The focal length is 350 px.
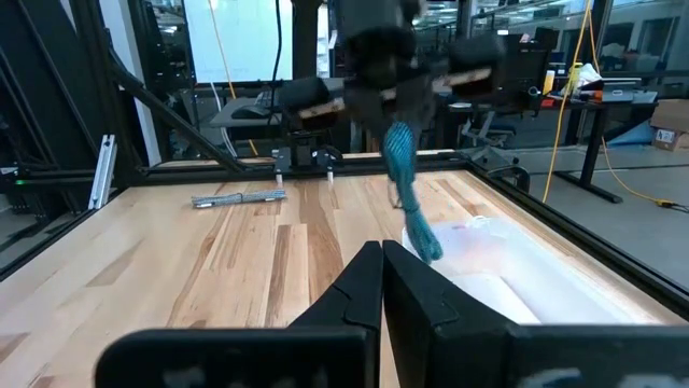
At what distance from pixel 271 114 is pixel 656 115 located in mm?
4414

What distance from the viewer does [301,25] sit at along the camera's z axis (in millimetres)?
609

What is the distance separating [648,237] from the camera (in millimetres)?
2186

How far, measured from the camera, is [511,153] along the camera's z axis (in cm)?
360.6

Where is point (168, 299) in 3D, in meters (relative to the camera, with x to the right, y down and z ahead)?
(-0.199, 0.115, 0.376)

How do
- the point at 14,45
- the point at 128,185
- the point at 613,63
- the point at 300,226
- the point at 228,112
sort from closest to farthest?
the point at 300,226
the point at 128,185
the point at 228,112
the point at 14,45
the point at 613,63

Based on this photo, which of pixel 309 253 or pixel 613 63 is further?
pixel 613 63

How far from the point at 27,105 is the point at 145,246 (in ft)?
8.43

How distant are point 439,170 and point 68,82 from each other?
292.1cm

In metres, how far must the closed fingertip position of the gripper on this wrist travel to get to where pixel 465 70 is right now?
0.26

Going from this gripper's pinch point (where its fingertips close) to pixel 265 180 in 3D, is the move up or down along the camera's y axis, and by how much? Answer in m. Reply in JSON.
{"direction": "up", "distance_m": 0.046}

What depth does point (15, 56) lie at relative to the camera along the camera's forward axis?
85.27 inches

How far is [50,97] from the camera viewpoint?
2362mm

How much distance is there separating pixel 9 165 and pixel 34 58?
2.30m

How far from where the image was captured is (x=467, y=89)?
1.059ft

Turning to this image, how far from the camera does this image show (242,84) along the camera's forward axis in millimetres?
2770

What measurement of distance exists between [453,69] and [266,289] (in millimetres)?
300

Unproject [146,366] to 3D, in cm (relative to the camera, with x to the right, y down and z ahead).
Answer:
(-2.1, 1.7, 3.5)

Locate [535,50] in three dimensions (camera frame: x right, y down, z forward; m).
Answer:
(1.209, -0.938, 2.249)

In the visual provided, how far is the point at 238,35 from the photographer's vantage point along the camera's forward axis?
8.664 feet

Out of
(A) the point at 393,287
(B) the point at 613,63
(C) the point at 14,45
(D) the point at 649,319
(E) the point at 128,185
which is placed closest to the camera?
(A) the point at 393,287

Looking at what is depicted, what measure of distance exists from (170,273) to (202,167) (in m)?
0.38

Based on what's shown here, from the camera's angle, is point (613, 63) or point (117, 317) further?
point (613, 63)

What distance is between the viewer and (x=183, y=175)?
71.8cm

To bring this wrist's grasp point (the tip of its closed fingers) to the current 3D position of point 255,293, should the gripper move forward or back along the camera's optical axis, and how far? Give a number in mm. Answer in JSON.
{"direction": "forward", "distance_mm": 275}

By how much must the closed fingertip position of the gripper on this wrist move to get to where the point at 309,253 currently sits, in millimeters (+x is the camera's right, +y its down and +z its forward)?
(-65, 61, 353)

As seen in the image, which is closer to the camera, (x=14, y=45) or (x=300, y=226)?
(x=300, y=226)
